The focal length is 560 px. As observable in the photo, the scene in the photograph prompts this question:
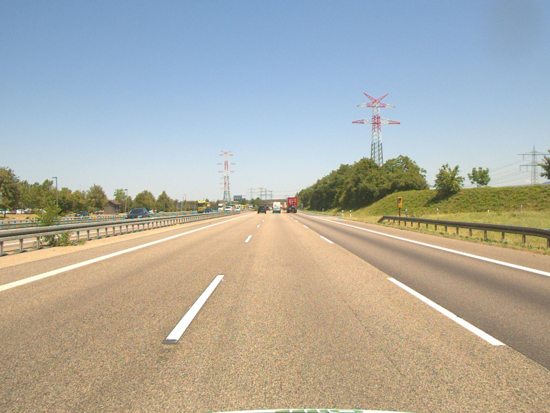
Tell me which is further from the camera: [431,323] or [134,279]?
[134,279]

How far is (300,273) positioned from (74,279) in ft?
15.9

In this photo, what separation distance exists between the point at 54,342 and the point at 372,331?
374 cm

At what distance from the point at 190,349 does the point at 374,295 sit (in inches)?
180

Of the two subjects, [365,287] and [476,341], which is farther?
[365,287]

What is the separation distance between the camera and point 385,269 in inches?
540

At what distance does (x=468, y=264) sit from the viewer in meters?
14.7

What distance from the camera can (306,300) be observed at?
9037mm

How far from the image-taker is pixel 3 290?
991cm

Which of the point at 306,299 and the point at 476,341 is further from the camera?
the point at 306,299

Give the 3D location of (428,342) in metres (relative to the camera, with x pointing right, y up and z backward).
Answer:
(1.77, -1.49, -6.35)

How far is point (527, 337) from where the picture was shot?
6599mm

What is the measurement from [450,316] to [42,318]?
562 cm

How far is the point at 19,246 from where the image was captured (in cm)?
2148

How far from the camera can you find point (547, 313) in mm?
7946

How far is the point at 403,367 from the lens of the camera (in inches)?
210

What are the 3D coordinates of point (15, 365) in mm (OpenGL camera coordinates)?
(-2483, -1450, -5392)

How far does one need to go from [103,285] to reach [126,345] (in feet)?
15.7

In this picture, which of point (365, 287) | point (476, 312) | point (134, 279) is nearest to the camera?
point (476, 312)

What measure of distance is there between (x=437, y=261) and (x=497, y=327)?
8687mm

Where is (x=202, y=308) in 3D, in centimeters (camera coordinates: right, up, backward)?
(-107, -145, -830)

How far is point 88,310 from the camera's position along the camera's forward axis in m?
8.21

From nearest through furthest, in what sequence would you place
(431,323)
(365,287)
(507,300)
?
(431,323), (507,300), (365,287)
